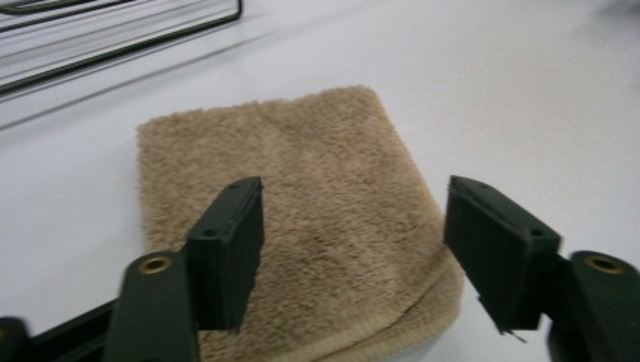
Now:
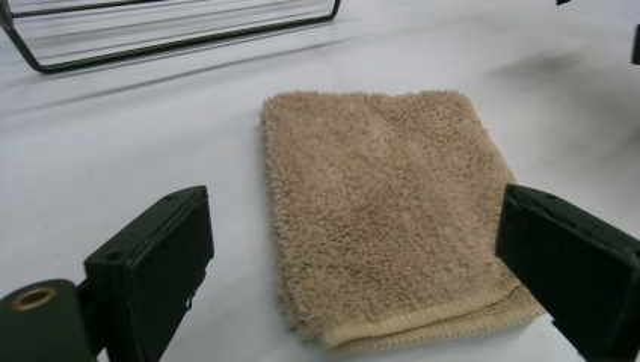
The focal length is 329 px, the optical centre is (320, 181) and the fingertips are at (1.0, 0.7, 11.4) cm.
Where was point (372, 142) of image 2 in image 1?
[262, 158]
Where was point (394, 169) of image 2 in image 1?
[283, 187]
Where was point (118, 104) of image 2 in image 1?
out of view
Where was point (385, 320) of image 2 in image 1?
out of view
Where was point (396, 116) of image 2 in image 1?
[290, 124]
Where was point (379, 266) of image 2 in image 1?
[253, 304]
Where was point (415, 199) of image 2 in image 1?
[304, 219]
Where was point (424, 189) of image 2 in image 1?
[315, 205]
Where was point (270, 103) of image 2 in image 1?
[141, 132]
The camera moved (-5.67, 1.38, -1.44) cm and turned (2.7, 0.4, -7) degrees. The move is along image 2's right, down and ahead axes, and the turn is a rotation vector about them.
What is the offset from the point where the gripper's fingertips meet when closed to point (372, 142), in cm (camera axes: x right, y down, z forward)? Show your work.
In image 1: (262, 158)
Lens distortion: small
Without the rotation = (262, 158) rotated by (-2.7, -0.4, 7) degrees = (262, 166)
Parallax in x = 262 - 372 = -110 px
Pixels from centre = 262 - 320 = -58 px
Depth = (focal length × move right - pixels from centre × move ahead) / parallax = (329 × (-5.67) - (-58) × (-1.44)) / (-110) = (-1865.43 - 83.52) / (-110) = -1948.95 / (-110) = 17.7 cm
Right of the camera = (x - centre x) × depth / focal length = (372 - 320) × 17.7 / 329 = 2.8 cm
Down from the camera = (y - centre y) × depth / focal length = (142 - 181) × 17.7 / 329 = -2.1 cm
Offset = (right, down, depth) - fingertips = (2.8, -2.1, 17.7) - (1.0, 0.7, 11.4) = (1.8, -2.8, 6.3) cm
If I closed now, would that point be between the fingertips? no
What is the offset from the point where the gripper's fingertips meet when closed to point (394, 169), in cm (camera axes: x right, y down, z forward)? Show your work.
In image 1: (283, 187)
Lens distortion: small
Without the rotation = (283, 187) rotated by (-2.7, -0.4, 7) degrees = (279, 198)
Parallax in x = 279 - 394 = -115 px
Pixels from centre = 279 - 320 = -41 px
Depth = (focal length × move right - pixels from centre × move ahead) / parallax = (329 × (-5.67) - (-41) × (-1.44)) / (-115) = (-1865.43 - 59.04) / (-115) = -1924.47 / (-115) = 16.7 cm
Right of the camera = (x - centre x) × depth / focal length = (394 - 320) × 16.7 / 329 = 3.8 cm
Down from the camera = (y - centre y) × depth / focal length = (169 - 181) × 16.7 / 329 = -0.6 cm
Offset = (right, down, depth) - fingertips = (3.8, -0.6, 16.7) - (1.0, 0.7, 11.4) = (2.8, -1.3, 5.3) cm
If I closed now, would that point be between the fingertips? no
